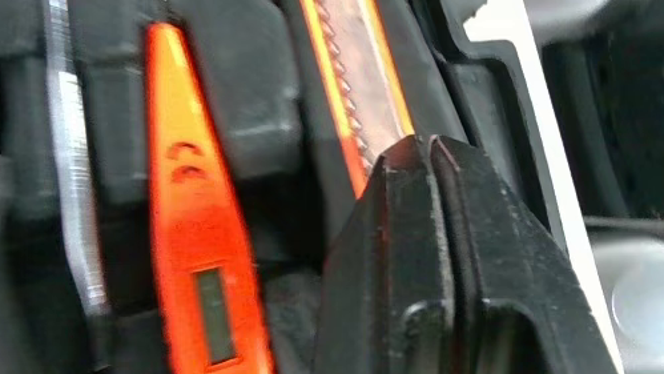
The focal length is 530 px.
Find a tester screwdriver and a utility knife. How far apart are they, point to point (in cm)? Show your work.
Tester screwdriver: pixel (197, 246), depth ≈ 10.1 cm
Utility knife: pixel (339, 33), depth ≈ 12.7 cm
Gap across the image ≈ 5.1 cm
Depth gap = 12.7 − 10.1 = 2.6 cm
Distance = √(gap across the image² + depth gap²) = √(5.1² + 2.6²) = 5.7 cm
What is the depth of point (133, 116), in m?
0.105
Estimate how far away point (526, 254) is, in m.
0.066
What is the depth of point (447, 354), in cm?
6.2
